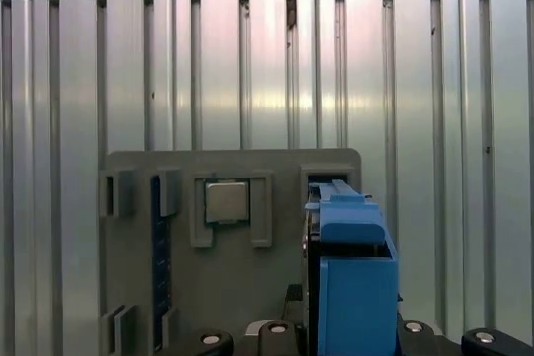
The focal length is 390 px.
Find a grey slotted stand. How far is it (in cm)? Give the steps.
Position in the image: (202, 226)
Opposite edges: (229, 151), (232, 334)
Size in pixels = sqrt((232 - 229)^2 + (334 - 151)^2) = 183 px
True size: about 14.7 cm
Depth = focal length * true size / size in pixels = 390 * 14.7 / 183 = 31.3 cm
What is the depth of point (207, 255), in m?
0.314
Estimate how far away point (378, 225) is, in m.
0.111
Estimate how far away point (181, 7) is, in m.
0.326
